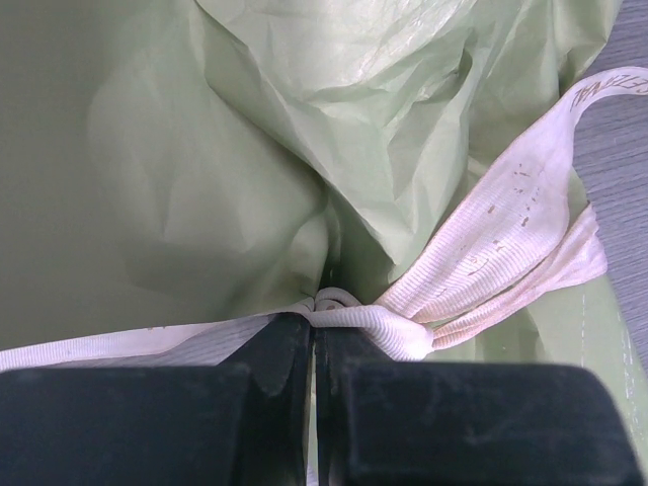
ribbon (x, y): <497, 244>
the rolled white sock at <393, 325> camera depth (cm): rolled white sock not found
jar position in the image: not in this picture
